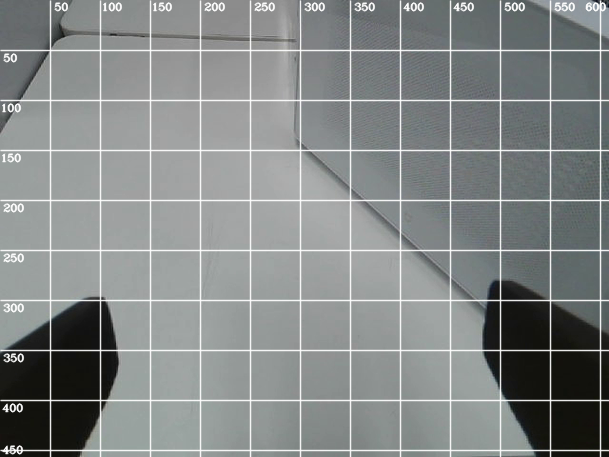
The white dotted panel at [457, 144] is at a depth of 13.7 inches.
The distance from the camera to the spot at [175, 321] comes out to 15.4 inches.
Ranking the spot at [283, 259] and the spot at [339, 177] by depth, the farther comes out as the spot at [339, 177].
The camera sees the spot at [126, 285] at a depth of 16.2 inches.
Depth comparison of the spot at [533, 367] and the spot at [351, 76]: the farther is the spot at [351, 76].
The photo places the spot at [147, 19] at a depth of 28.4 inches.
